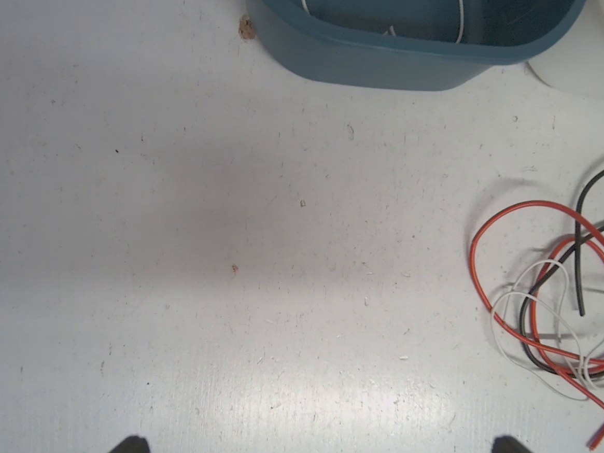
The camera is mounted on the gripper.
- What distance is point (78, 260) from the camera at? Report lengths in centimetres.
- Its depth is about 18.0 centimetres.
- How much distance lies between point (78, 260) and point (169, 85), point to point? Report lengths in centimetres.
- They're about 9.9 centimetres apart.
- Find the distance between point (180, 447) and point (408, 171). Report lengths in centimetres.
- 20.2 centimetres or so.
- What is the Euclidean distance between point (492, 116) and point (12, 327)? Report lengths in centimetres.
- The distance is about 30.2 centimetres.
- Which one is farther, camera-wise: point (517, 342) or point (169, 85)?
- My answer is point (517, 342).
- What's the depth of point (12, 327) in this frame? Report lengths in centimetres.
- Roughly 17.2 centimetres from the viewpoint.
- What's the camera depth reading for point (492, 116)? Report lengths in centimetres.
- It's 23.6 centimetres away.
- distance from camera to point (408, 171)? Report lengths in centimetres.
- 22.2 centimetres or so.
